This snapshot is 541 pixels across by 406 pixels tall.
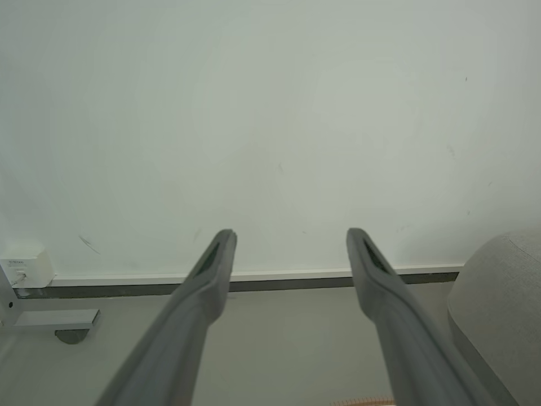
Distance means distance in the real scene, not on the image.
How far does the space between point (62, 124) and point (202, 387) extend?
23.51 inches

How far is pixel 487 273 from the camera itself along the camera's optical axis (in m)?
0.517

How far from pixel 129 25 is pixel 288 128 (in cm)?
34.7

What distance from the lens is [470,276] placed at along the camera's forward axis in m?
0.558

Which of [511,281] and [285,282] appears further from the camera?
[285,282]

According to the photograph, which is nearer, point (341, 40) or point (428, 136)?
point (341, 40)

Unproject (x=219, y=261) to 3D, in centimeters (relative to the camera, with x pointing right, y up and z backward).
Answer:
(-1.7, -1.9, -9.1)

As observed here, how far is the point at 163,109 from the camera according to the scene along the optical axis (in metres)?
0.574

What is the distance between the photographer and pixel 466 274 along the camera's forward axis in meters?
0.573

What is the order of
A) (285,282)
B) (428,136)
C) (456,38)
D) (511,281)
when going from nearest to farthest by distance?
(511,281) < (456,38) < (428,136) < (285,282)

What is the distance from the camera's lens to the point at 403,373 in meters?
0.060

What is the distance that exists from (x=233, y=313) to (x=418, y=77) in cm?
72.2

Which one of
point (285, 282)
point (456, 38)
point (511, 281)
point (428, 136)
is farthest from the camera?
point (285, 282)

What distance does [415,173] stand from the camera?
685 millimetres

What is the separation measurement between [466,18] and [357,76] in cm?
25.1

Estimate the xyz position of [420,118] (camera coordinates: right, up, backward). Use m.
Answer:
(0.349, 0.198, -0.625)

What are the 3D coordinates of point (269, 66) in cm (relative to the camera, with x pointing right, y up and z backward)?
(-0.1, 27.0, -55.6)

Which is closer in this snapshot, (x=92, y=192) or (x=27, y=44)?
(x=27, y=44)

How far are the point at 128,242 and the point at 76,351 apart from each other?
26.6 cm

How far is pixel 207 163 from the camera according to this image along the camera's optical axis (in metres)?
0.630

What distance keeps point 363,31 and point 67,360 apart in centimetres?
92.9

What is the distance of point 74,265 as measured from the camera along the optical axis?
0.713m

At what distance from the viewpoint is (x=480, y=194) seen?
73.1 cm
